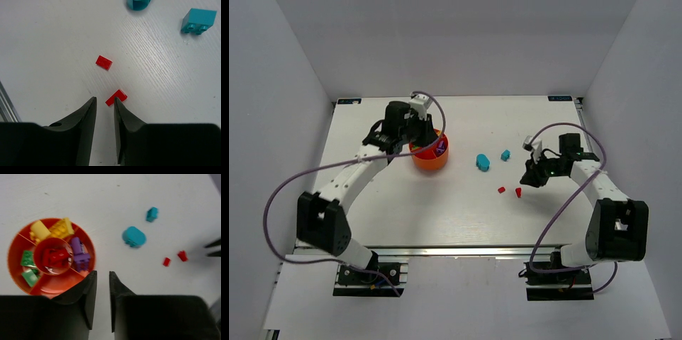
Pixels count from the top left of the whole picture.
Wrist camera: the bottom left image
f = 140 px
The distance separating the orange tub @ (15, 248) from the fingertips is 7.3 inches.
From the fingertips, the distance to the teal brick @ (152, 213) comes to 12.2 inches.
